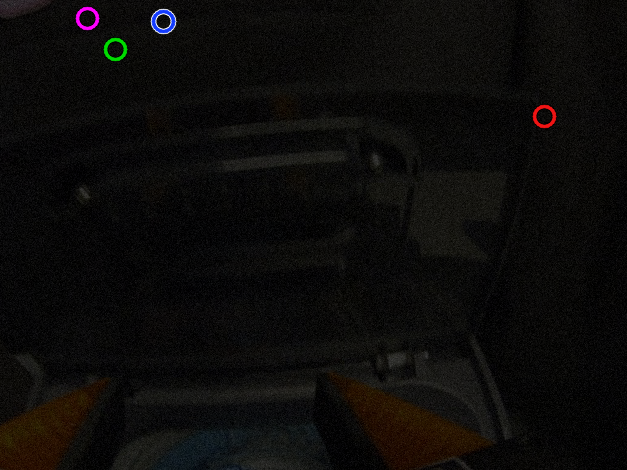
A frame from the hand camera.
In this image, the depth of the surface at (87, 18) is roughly 45.0 centimetres.
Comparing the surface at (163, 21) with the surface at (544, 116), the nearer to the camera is the surface at (163, 21).
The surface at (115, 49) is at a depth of 49.8 centimetres.
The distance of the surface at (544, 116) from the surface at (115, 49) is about 78.1 centimetres.
